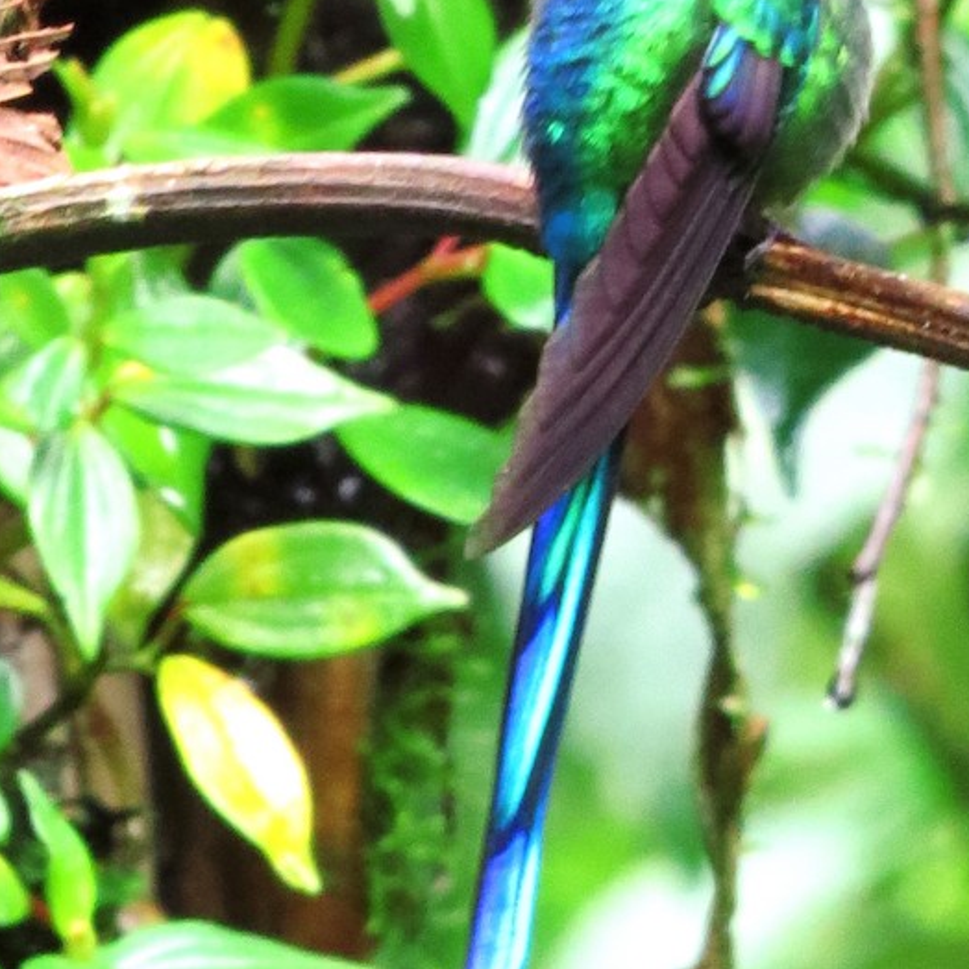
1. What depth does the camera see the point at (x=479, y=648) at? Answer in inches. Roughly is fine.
21 in.
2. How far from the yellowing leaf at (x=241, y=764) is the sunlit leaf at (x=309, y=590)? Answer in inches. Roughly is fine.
1 in.
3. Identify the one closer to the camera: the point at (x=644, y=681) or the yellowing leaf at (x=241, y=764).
The yellowing leaf at (x=241, y=764).
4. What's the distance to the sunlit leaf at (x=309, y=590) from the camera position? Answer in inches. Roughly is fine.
16 in.
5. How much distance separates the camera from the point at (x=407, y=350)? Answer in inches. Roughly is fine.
20 in.
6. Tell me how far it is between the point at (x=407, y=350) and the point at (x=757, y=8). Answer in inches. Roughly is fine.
3 in.
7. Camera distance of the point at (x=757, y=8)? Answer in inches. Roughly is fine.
18 in.
